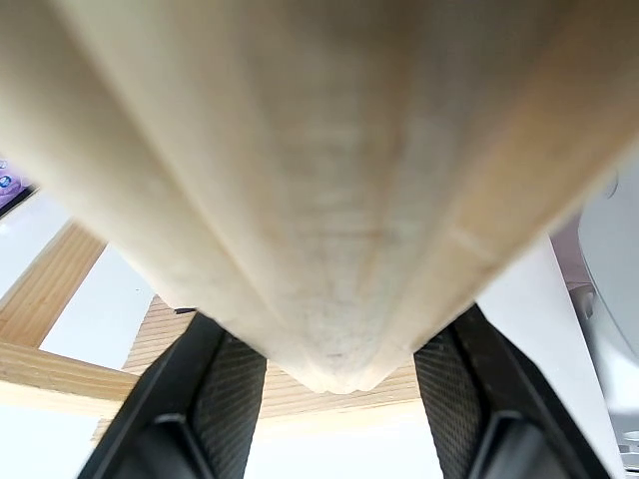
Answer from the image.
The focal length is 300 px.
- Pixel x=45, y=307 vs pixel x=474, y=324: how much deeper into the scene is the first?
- 8.5 centimeters
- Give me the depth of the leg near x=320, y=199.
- 4.2 centimeters
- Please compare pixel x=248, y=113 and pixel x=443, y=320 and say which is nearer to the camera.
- pixel x=248, y=113
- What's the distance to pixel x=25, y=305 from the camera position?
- 14.1 centimeters
